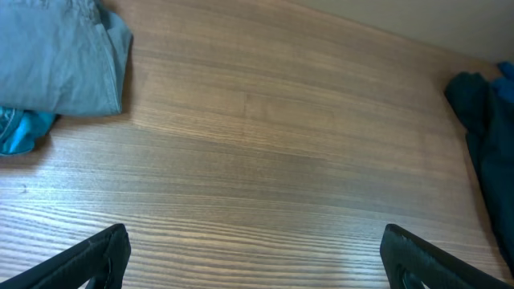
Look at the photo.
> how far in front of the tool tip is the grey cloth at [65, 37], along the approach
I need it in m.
0.273m
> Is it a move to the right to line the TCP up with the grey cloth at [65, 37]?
No
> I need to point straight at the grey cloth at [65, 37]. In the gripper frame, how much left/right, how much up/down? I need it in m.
Left: 0.237m / up: 0.052m
